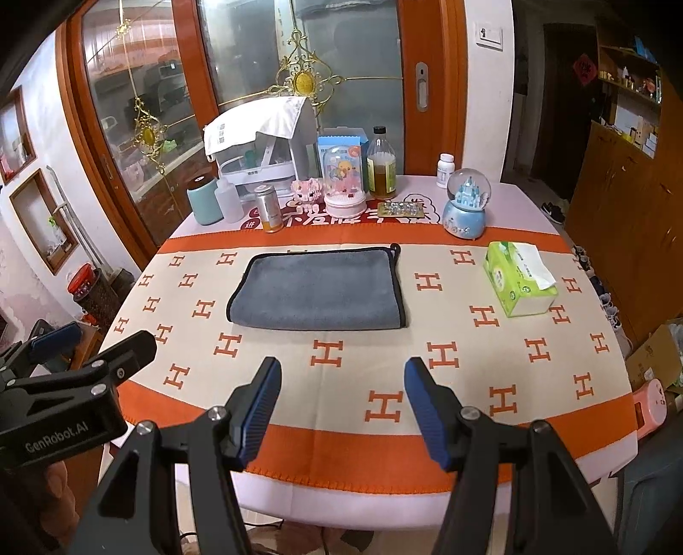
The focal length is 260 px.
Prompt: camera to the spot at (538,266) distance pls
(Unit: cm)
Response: ~37.3 cm

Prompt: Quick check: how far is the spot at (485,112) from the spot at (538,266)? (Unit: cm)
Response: ~55.9 cm

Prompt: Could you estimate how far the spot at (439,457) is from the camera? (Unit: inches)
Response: ~2.9 in

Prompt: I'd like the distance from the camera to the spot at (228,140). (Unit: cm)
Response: ~57.7 cm

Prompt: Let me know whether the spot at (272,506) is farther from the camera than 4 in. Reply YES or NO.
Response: YES

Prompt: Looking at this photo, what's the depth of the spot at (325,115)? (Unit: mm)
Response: ~693 mm

